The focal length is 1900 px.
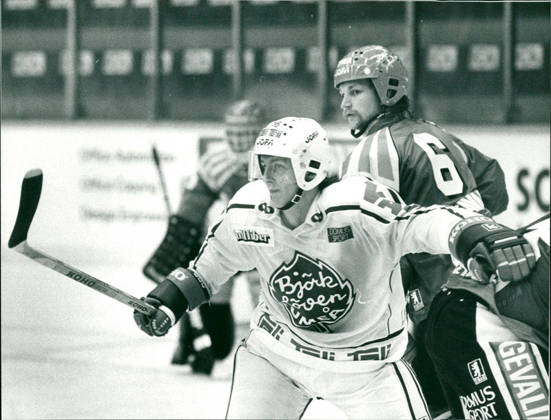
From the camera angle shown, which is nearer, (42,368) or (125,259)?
(42,368)

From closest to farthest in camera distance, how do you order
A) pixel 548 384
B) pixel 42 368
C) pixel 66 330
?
pixel 548 384 → pixel 42 368 → pixel 66 330

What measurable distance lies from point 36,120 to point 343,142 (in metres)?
3.11

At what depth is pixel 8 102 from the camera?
1259 cm

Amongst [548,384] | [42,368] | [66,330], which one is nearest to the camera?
[548,384]

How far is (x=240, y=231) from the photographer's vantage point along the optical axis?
200 inches

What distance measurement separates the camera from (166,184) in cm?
1209

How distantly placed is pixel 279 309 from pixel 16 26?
24.2ft

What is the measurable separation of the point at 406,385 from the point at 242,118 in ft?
9.87

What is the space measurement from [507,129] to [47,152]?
3794mm

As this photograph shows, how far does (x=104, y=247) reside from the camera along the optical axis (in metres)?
12.0

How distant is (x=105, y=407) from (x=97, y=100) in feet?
14.2

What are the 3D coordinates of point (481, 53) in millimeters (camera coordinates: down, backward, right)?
(-810, -9844, 1066)

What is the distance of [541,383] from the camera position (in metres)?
4.80

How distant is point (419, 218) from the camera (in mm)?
4617

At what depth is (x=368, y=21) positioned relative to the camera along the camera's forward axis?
9.58 metres

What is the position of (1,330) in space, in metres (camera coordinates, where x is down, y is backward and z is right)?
(0.69, -10.93, -1.57)

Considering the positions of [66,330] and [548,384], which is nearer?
[548,384]

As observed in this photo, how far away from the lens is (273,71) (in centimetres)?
1057

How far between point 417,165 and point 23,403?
94.0 inches

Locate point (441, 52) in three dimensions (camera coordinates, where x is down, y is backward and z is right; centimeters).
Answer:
(-80, -963, 84)

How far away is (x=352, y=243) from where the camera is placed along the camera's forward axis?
486 cm
